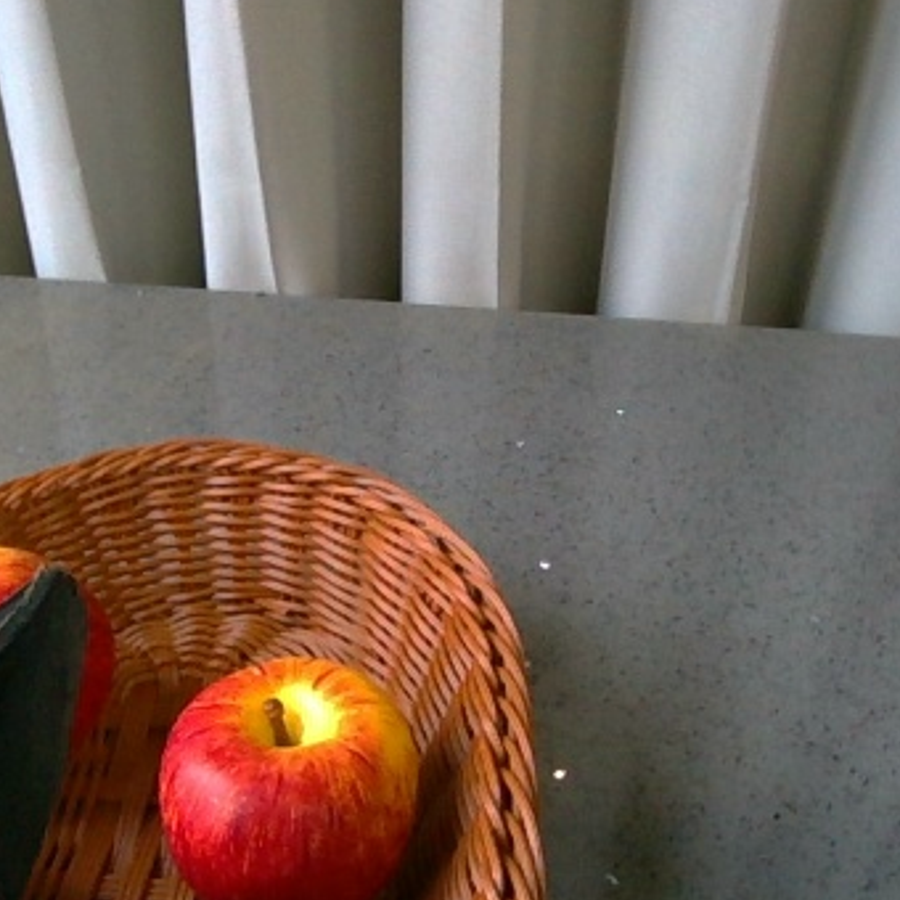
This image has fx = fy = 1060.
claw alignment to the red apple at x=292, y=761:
3.9 centimetres left, then 15.7 centimetres down
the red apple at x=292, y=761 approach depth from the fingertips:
11.4 centimetres
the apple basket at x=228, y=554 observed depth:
43.1 centimetres
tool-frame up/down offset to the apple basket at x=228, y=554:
20.7 centimetres down
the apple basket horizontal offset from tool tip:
8.1 centimetres left
